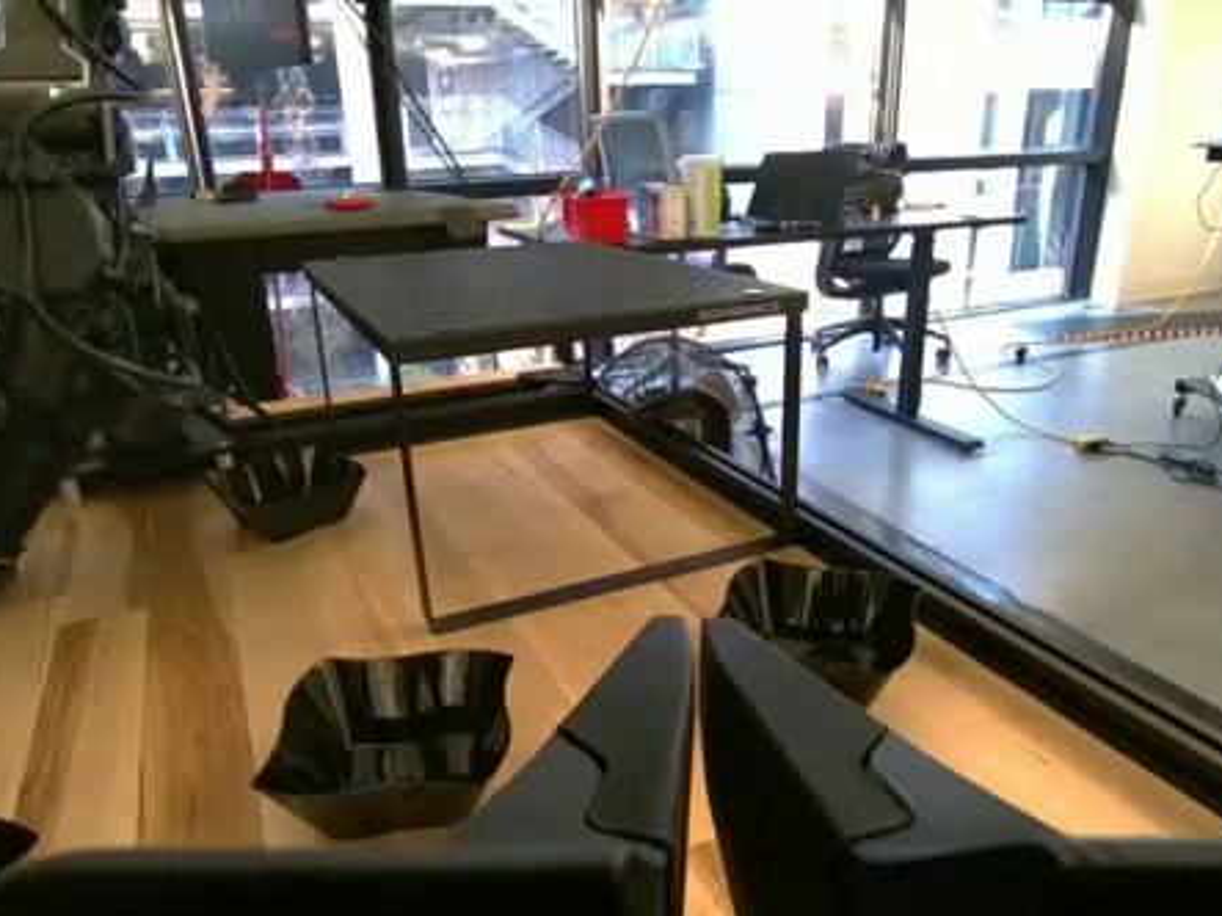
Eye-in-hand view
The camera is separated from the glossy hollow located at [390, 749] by 14.1 inches.
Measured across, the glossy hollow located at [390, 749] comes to 3.5 inches.
